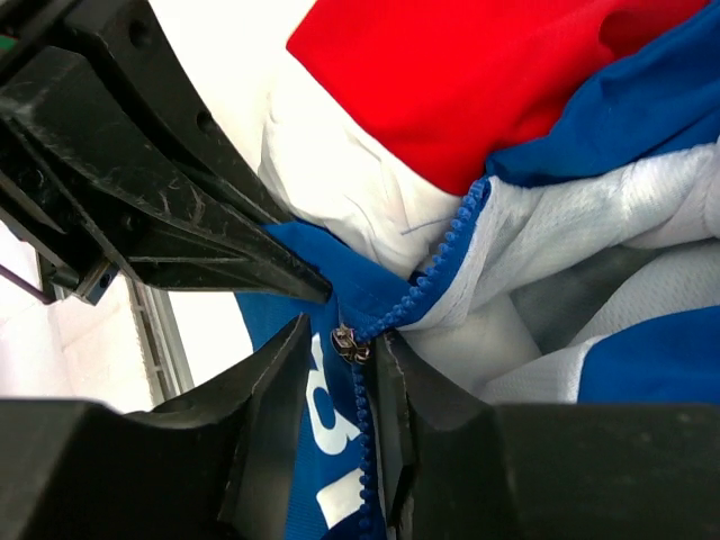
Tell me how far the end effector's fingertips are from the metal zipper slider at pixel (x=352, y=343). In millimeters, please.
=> Approximately 10 millimeters
